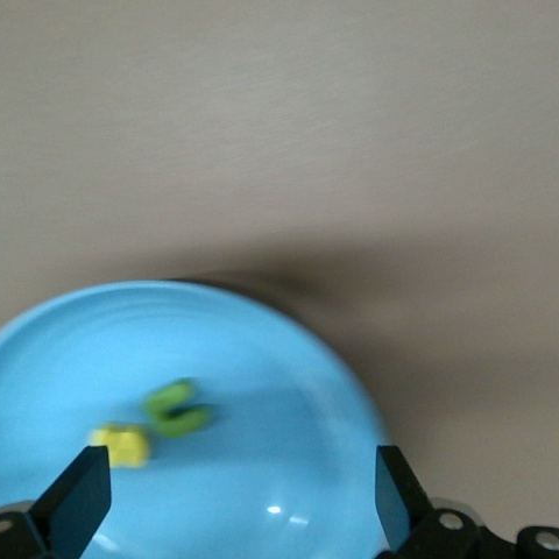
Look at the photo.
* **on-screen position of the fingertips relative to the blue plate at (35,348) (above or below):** below
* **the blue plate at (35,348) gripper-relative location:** 91 millimetres to the left; 32 millimetres up; 30 millimetres forward
